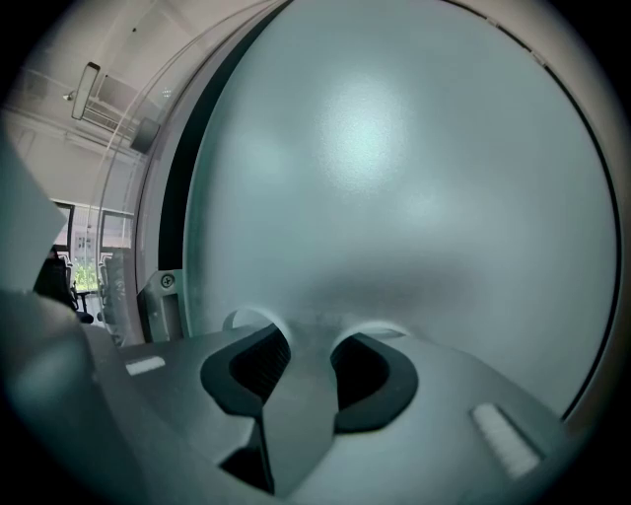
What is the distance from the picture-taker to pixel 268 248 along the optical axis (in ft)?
0.330

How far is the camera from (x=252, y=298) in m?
0.104

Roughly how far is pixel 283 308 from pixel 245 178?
0.331 feet

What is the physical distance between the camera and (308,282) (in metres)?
0.099

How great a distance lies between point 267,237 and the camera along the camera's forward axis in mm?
100

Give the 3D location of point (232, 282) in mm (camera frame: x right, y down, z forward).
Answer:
(-64, 26, 105)

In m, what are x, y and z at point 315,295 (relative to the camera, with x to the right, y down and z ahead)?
(0.000, 0.032, 0.099)

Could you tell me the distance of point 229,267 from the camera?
0.105 m

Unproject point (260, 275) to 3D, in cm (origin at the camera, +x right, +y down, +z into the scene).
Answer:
(-3.9, 1.9, 10.2)

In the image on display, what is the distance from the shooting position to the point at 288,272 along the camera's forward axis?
0.100m

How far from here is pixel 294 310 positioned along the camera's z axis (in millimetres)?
101

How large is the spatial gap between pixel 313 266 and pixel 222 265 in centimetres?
7.2

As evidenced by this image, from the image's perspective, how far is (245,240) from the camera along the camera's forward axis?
102 millimetres

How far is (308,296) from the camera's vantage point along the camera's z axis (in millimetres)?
100
